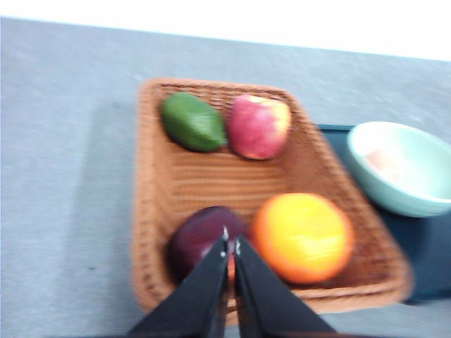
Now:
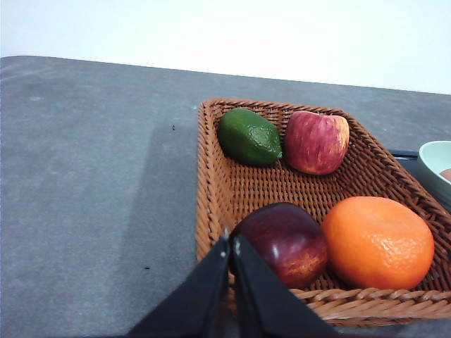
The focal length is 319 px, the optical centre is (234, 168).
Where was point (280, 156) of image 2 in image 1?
[222, 143]
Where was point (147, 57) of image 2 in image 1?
[85, 14]
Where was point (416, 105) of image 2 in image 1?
[364, 69]
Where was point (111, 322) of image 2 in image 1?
[59, 325]
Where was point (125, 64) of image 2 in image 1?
[60, 22]
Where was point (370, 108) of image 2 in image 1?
[319, 75]
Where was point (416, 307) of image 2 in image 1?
[321, 304]
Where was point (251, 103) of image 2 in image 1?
[196, 84]
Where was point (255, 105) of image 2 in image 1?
[199, 87]
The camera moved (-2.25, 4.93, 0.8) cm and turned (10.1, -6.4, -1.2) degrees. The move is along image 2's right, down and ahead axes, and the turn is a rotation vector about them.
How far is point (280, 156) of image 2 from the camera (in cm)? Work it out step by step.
Same point in image 1: (222, 143)
Lens distortion: small
Without the rotation = (222, 143) rotated by (-10.1, 6.4, 1.2) degrees = (258, 200)
Parallax in y = 200 - 156 = 44 px
Pixels from centre = 200 - 168 = 32 px
Depth = (focal length * move down - pixels from centre * move ahead) / parallax = (319 * 4.93 - 32 * 0.8) / 44 = (1572.67 - 25.6) / 44 = 1547.07 / 44 = 35.2 cm
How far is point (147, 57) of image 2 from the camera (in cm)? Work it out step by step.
Same point in image 1: (85, 14)
Lens distortion: small
Without the rotation = (85, 14) rotated by (-10.1, 6.4, 1.2) degrees = (137, 81)
Parallax in y = 81 - 57 = 24 px
Pixels from centre = 81 - 168 = -87 px
Depth = (focal length * move down - pixels from centre * move ahead) / parallax = (319 * 4.93 - (-87) * 0.8) / 24 = (1572.67 - (-69.6)) / 24 = 1642.27 / 24 = 68.4 cm
